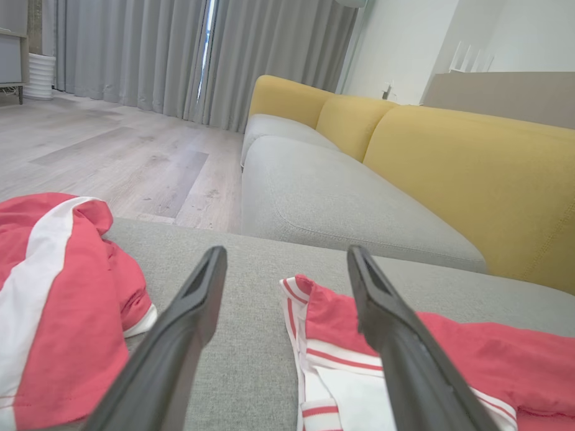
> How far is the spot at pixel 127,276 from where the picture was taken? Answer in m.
around 0.237 meters
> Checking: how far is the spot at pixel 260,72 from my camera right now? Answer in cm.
around 340.0 centimeters
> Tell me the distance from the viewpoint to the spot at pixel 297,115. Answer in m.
around 2.753 meters
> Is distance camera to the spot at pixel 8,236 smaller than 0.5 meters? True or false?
true
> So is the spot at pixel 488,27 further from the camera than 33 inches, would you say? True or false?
true
